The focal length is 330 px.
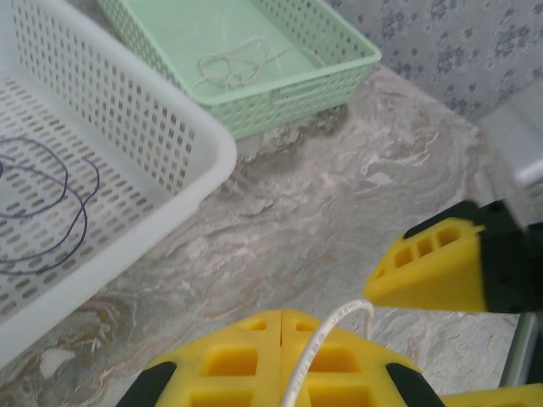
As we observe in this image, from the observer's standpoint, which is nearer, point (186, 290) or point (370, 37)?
point (186, 290)

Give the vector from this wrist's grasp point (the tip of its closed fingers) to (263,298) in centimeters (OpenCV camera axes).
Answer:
(-1.2, 4.8, 20.2)

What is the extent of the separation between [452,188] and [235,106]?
0.971 ft

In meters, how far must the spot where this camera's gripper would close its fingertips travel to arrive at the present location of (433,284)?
0.101

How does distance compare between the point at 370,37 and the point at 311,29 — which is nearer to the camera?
the point at 311,29

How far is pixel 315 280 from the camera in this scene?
0.316 meters

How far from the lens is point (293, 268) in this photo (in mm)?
317

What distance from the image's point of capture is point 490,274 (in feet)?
0.500

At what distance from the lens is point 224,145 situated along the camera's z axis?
0.793 feet

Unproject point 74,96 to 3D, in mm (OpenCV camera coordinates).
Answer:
(-201, -108, 330)

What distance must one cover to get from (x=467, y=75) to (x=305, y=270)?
46.3 cm

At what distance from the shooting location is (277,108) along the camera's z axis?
37.4 cm

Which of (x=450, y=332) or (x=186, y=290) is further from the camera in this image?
(x=450, y=332)

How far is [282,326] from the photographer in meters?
0.079

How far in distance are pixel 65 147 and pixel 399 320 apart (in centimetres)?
36.4

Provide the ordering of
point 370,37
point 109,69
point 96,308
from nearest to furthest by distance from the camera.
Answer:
point 96,308, point 109,69, point 370,37

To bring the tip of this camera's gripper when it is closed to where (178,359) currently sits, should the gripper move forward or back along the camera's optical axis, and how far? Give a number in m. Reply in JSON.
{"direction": "back", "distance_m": 0.028}

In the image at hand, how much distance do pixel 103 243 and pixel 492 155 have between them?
1.704 ft

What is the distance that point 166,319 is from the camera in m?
0.268

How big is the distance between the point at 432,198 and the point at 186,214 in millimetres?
321

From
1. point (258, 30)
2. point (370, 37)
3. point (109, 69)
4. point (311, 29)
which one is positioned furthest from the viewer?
point (370, 37)

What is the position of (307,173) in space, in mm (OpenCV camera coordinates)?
(37, -35, 386)

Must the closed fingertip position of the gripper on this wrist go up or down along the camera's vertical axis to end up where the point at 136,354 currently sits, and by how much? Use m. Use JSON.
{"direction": "down", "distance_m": 0.079}

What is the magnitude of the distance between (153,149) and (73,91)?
0.115 m

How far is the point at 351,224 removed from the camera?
0.361 metres

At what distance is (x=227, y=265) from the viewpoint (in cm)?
30.4

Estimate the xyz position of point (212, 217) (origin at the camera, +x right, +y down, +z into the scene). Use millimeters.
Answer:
(-62, 13, 328)
